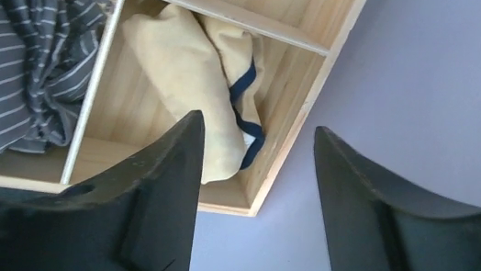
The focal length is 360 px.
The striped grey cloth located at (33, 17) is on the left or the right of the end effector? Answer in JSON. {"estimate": "left"}
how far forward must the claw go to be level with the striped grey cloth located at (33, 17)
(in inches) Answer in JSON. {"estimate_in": 2.0}
